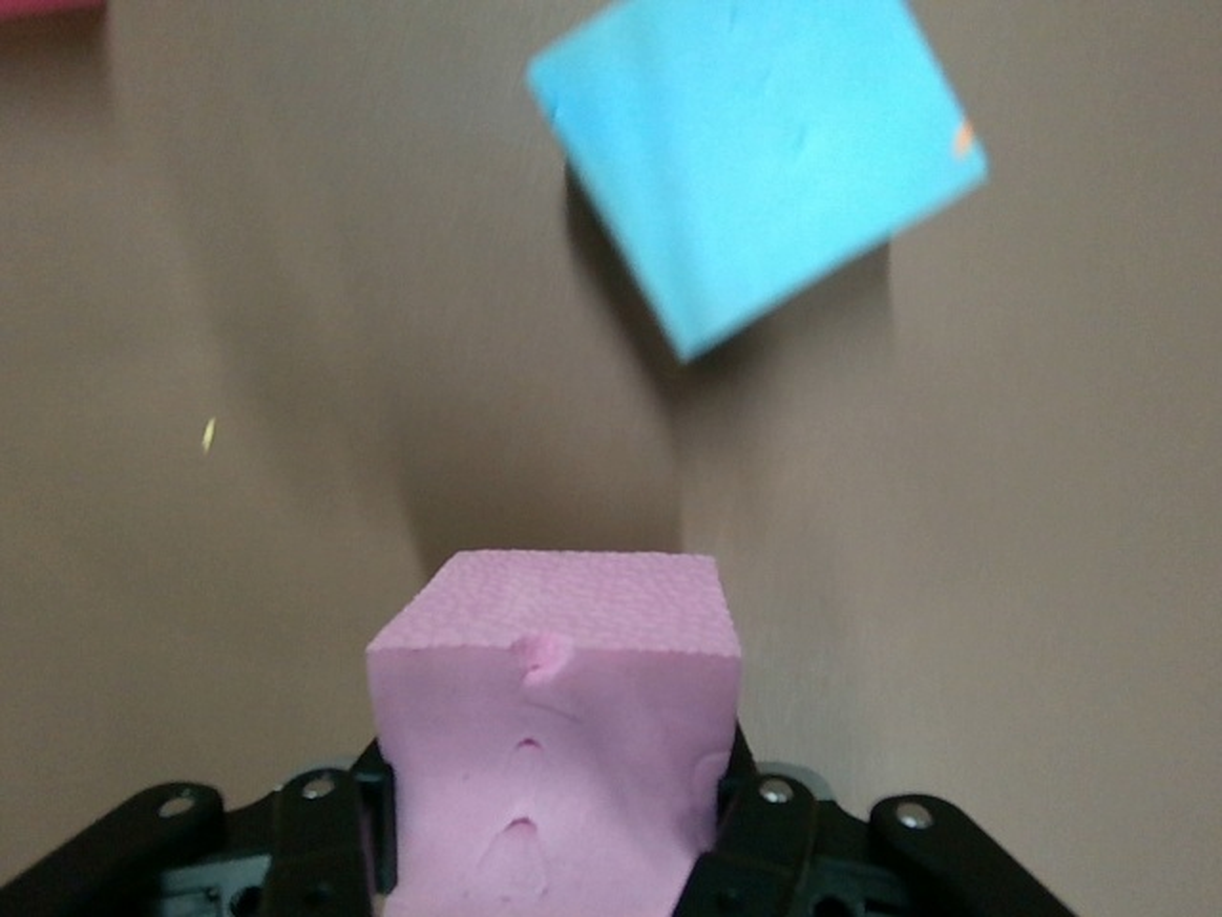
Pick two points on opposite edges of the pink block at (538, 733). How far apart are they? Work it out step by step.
Actual size ≈ 5.6 cm
Edges: (379, 733), (732, 733)
Apparent size = 732 - 379 = 353 px
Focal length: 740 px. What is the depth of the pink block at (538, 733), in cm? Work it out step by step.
Distance from the camera = focal length × actual size / apparent size = 740 × 5.6 / 353 = 11.7 cm
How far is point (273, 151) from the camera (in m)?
0.19
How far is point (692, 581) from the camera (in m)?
0.15
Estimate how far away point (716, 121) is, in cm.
12.8
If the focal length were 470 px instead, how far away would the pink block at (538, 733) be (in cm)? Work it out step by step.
Distance from the camera = focal length × actual size / apparent size = 470 × 5.6 / 353 = 7.5 cm
